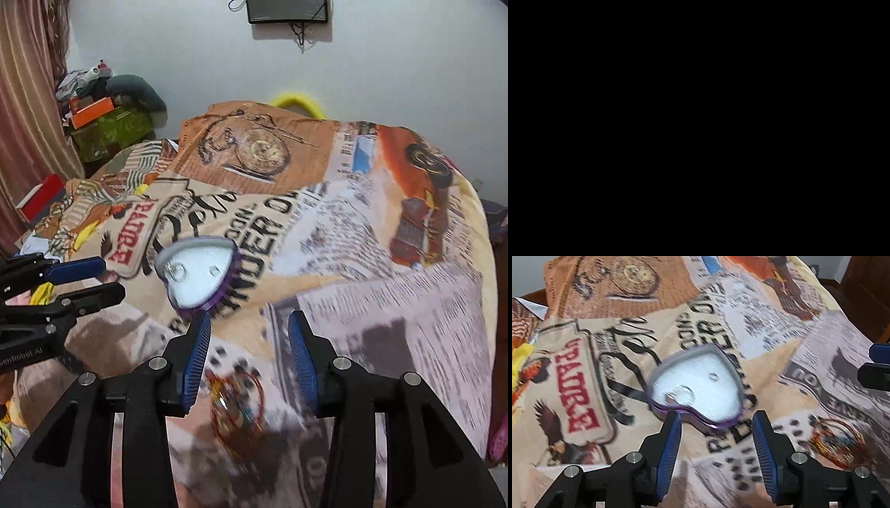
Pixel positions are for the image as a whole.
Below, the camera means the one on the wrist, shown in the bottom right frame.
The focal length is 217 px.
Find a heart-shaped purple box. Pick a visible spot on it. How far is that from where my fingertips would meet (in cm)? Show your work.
Where the fingertips would meet: at (717, 418), depth: about 13.1 cm
Heart-shaped purple box: at (698, 387), depth: about 22.7 cm
Ahead = object depth - fingertip depth = 22.7 - 13.1 = 9.6 cm
Right of the fingertips: about -2.1 cm
Down from the fingertips: about -0.8 cm
Distance = sqrt(ahead^2 + right^2 + down^2) = sqrt(9.6^2 + (-2.1)^2 + (-0.8)^2) = 9.9 cm
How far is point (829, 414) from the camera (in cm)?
21.1
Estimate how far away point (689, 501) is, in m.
0.16
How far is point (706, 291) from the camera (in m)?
0.39
